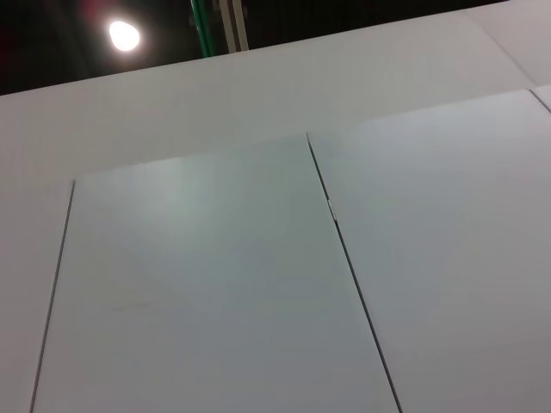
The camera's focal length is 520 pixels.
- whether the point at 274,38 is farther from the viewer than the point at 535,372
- yes
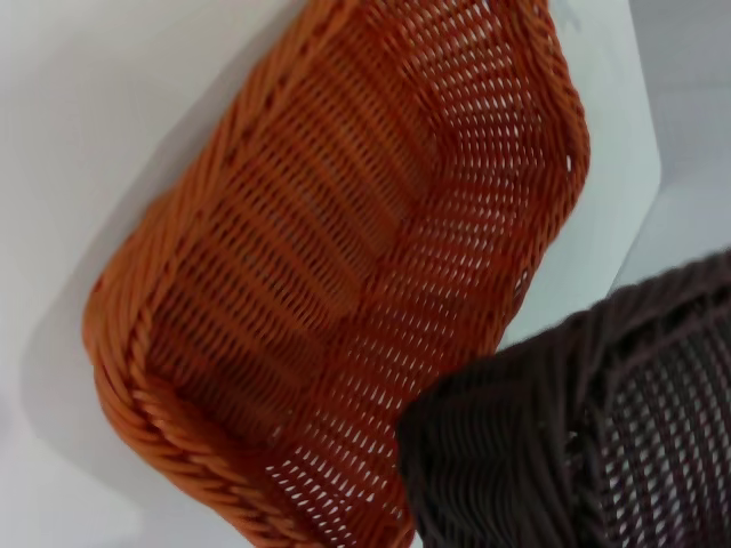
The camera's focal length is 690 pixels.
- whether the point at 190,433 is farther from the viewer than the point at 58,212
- no
